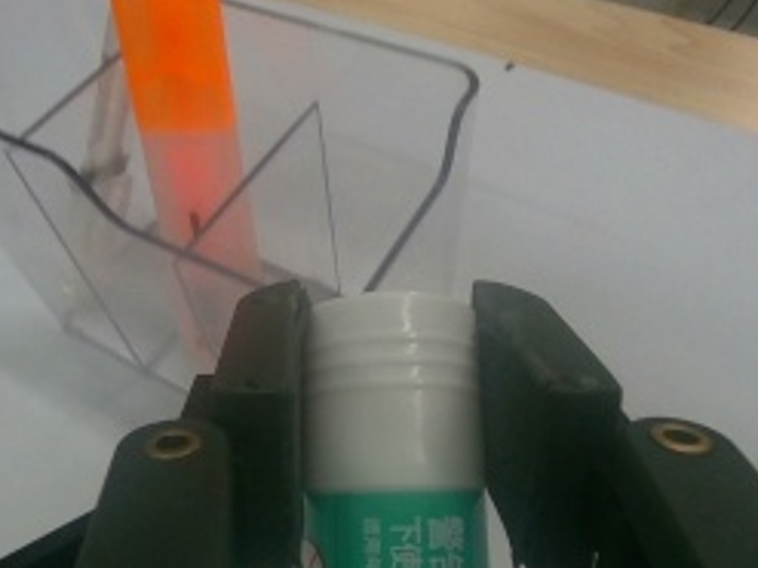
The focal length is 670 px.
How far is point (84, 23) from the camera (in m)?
0.185
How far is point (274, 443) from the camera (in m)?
0.076
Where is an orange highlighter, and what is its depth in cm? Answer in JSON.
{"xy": [167, 7], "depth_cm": 14.7}
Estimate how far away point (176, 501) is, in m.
0.063
